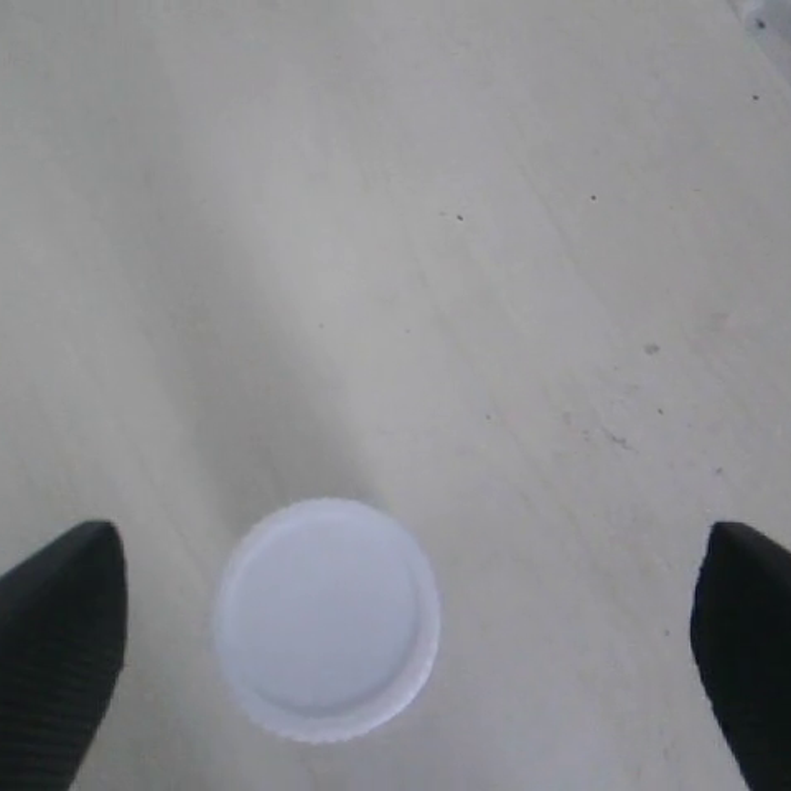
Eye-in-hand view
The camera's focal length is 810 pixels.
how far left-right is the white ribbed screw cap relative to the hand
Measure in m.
0.014 meters to the left

